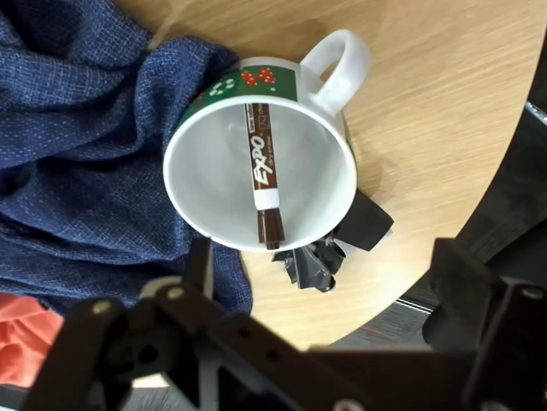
camera-nearest of the spot at pixel <145, 366> and the spot at pixel <175, 167>: The spot at pixel <145, 366>.
the spot at pixel <110, 158> observed depth: 31.7 cm.
camera depth of the spot at pixel <59, 188>: 30.4 cm.
range the spot at pixel <59, 188> to the spot at pixel <110, 158>: 4.4 cm.
line length the spot at pixel <313, 194> to the spot at pixel <264, 165>: 4.4 cm.
the spot at pixel <264, 165> distance from lens: 28.0 cm.
